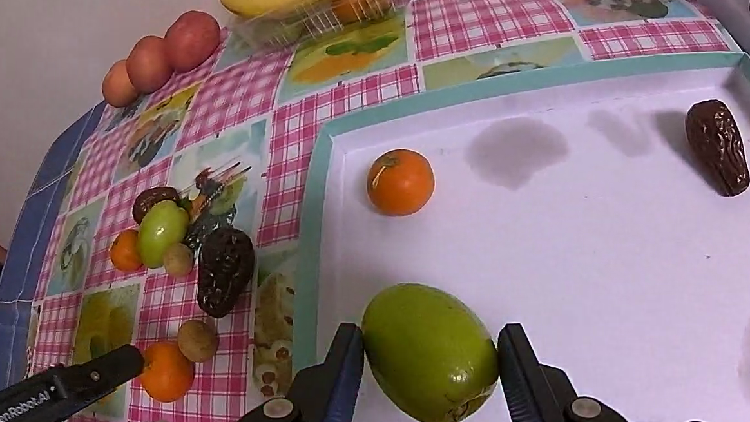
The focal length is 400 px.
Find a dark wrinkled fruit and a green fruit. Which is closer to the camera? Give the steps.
Dark wrinkled fruit: pixel (226, 256), depth ~ 21.7 cm
Green fruit: pixel (430, 349), depth ~ 11.0 cm
Depths: 11.0 < 21.7
Closer to the camera: green fruit
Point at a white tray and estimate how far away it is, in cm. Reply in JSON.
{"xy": [573, 218], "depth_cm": 19.8}
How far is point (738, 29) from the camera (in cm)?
22.1
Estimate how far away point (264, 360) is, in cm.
20.9
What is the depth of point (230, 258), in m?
0.217
